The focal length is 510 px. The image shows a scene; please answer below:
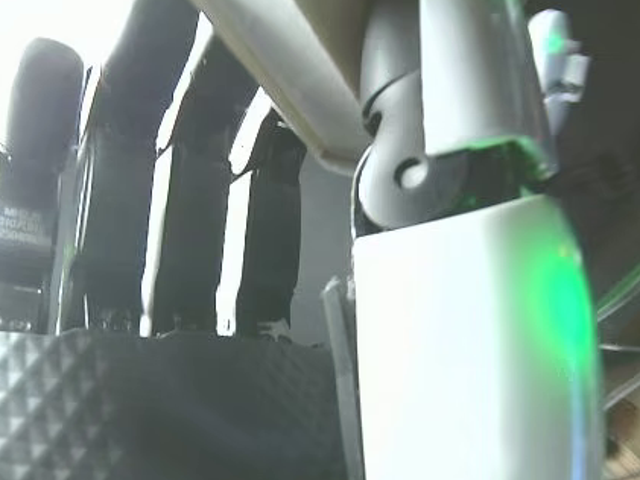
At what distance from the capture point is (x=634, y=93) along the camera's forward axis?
975mm

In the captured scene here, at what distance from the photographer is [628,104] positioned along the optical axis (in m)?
0.976

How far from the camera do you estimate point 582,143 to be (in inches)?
38.35

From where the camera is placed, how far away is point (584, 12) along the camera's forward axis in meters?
0.913

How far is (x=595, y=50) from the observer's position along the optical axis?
3.050ft

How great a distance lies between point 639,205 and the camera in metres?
1.045

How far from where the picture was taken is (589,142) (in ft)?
3.200

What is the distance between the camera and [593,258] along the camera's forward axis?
104.9 cm

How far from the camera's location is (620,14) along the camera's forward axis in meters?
0.931
